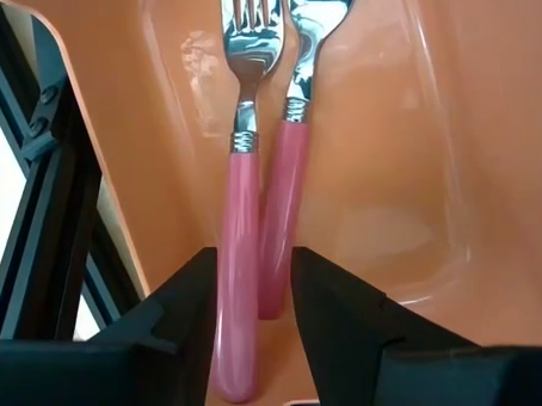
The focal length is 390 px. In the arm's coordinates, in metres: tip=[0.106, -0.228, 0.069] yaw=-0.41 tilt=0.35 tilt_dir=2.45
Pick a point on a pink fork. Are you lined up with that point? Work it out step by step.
Pink fork: pixel (240, 155)
Spot straight below the gripper: (290, 202)
Offset right in the picture ≈ -0.019 m
Offset up in the picture ≈ 0.022 m
Picture right, in the arm's axes = (cos(yaw), sin(yaw)) = (cos(-0.41), sin(-0.41)) = (0.917, -0.399)
Picture up, in the arm's axes = (-sin(yaw), cos(yaw)) = (0.399, 0.917)
Move = offset right × picture right + offset up × picture up = -0.019 × (0.917, -0.399) + 0.022 × (0.399, 0.917) = (-0.009, 0.028) m
Goal = tip + move = (0.106, -0.228) + (-0.009, 0.028) = (0.097, -0.200) m
Distance to move = √((-0.009)² + 0.028²) = 0.029 m
Lined up (within 0.02 m)? 0.029 ≥ 0.02, so no
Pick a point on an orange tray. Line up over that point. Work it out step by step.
Orange tray: pixel (500, 155)
Spot straight below the gripper: (290, 202)
Offset right in the picture ≈ 0.074 m
Offset up in the picture ≈ 0.025 m
Picture right, in the arm's axes = (cos(yaw), sin(yaw)) = (cos(-0.41), sin(-0.41)) = (0.917, -0.399)
Picture up, in the arm's axes = (-sin(yaw), cos(yaw)) = (0.399, 0.917)
Move = offset right × picture right + offset up × picture up = 0.074 × (0.917, -0.399) + 0.025 × (0.399, 0.917) = (0.078, -0.007) m
Goal = tip + move = (0.106, -0.228) + (0.078, -0.007) = (0.184, -0.235) m
Distance to move = √(0.078² + (-0.007)²) = 0.078 m
Already lined up (within 0.02 m)? 0.078 ≥ 0.02, so no
